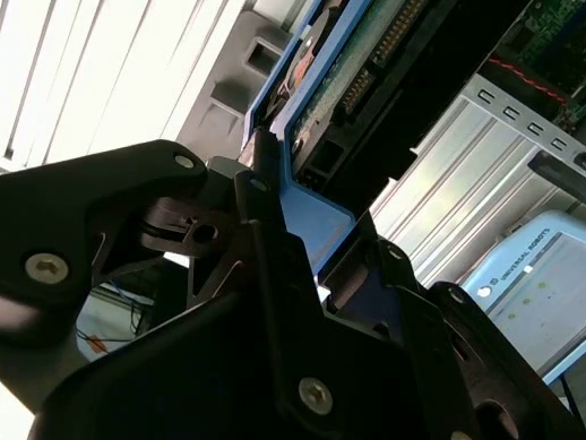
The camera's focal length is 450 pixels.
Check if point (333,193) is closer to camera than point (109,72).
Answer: yes
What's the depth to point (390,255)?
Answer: 132 millimeters
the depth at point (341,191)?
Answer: 140 millimeters
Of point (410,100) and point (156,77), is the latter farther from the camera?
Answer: yes
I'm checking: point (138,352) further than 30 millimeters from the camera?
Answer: yes
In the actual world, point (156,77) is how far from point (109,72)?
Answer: 48 millimeters
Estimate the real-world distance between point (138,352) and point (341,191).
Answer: 87 millimeters
